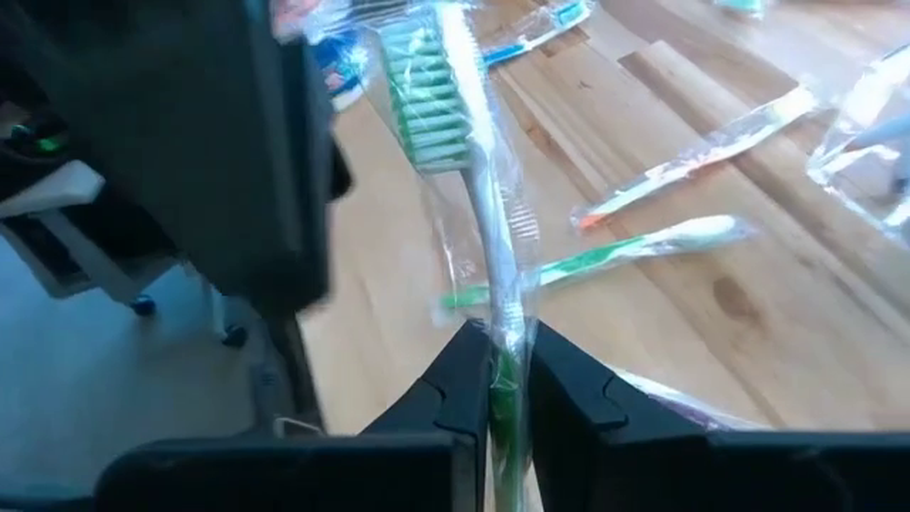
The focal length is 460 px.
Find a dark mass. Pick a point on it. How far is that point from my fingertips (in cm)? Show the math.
Where the fingertips would meet: pixel (508, 334), depth ≈ 10.9 cm
Dark mass: pixel (172, 142), depth ≈ 7.0 cm
Ahead = object depth − fingertip depth = 7.0 − 10.9 = -3.9 cm
Right of the fingertips ≈ -5.5 cm
Down from the fingertips ≈ -3.6 cm
Total distance = √(ahead² + right² + down²) = √((-3.9)² + (-5.5)² + (-3.6)²) = 7.6 cm
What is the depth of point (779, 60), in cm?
35.1
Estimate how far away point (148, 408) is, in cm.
125.6
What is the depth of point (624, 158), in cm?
33.4
